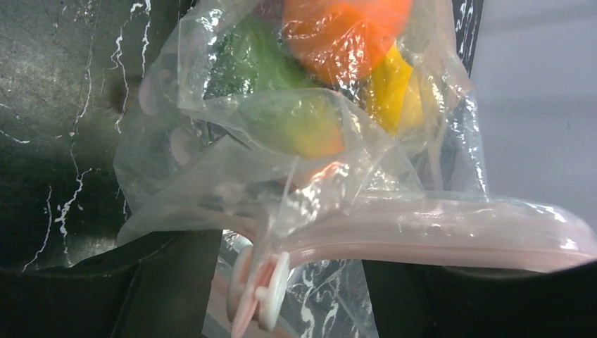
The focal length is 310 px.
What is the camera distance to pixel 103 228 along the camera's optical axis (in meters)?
0.159

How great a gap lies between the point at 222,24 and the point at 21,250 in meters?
0.142

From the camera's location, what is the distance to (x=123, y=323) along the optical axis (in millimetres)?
64

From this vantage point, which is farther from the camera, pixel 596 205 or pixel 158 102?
pixel 596 205

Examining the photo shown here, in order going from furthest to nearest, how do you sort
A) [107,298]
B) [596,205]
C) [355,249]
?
[596,205], [355,249], [107,298]

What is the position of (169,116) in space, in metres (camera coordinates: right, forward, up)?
(-0.060, 0.148, 0.027)

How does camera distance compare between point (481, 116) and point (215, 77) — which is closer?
point (215, 77)

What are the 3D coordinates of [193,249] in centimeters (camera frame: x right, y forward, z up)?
(-3.5, 10.8, -2.8)

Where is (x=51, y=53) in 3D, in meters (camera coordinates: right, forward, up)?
(-0.109, 0.135, 0.053)

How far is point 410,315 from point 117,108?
16.1 cm

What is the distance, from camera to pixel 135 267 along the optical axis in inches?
2.79

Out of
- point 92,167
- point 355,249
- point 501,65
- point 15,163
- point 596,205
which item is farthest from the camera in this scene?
point 501,65

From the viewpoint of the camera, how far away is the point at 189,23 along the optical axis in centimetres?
15.0

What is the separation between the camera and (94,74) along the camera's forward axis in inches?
5.82

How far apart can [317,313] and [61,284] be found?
0.976 feet

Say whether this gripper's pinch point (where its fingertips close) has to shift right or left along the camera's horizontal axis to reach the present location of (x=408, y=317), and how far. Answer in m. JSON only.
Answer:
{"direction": "right", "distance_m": 0.034}

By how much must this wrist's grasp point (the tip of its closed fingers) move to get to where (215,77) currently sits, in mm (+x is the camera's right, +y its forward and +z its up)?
(-37, 6, 66)

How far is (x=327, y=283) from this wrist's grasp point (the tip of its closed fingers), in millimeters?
194

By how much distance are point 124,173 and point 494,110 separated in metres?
0.660

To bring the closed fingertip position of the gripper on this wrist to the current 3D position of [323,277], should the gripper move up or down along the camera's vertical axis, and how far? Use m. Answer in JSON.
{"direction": "down", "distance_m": 0.089}

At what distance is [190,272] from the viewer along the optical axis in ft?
0.345

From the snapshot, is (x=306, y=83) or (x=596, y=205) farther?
(x=596, y=205)

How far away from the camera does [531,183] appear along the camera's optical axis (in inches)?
21.11

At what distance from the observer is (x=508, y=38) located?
0.588 meters

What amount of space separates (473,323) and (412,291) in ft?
0.080

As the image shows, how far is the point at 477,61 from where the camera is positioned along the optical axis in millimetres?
624
